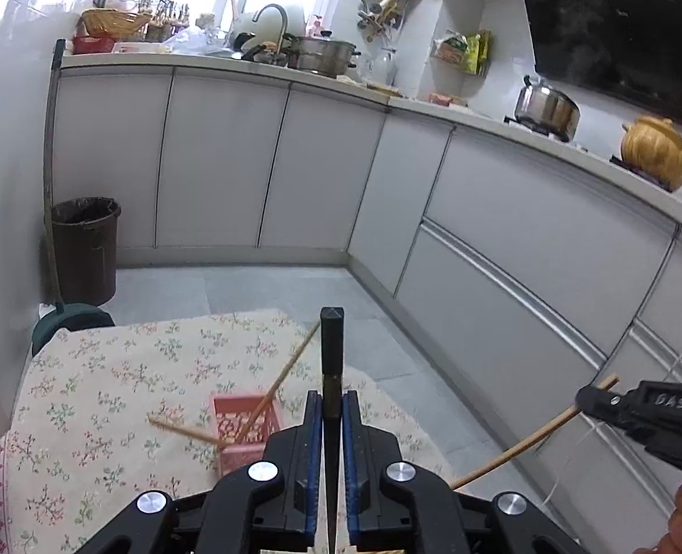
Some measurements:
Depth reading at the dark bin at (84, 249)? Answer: 83.6 centimetres.
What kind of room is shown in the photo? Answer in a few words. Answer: A home kitchen
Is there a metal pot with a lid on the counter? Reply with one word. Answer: Yes
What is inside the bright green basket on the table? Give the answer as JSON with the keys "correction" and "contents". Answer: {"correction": "The basket is pink, not bright green", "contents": "light brown sticks"}
